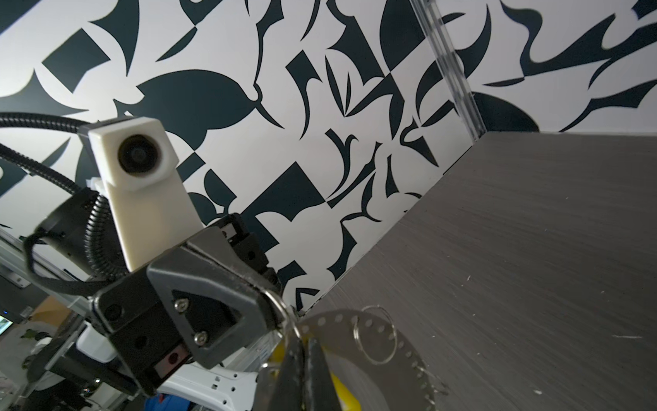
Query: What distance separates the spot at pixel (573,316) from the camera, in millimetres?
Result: 387 millimetres
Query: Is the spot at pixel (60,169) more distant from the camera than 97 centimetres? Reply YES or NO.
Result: NO
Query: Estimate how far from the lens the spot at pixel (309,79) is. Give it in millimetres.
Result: 617 millimetres
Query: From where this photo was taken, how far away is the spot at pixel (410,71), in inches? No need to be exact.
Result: 28 inches
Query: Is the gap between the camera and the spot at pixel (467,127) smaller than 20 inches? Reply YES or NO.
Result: NO
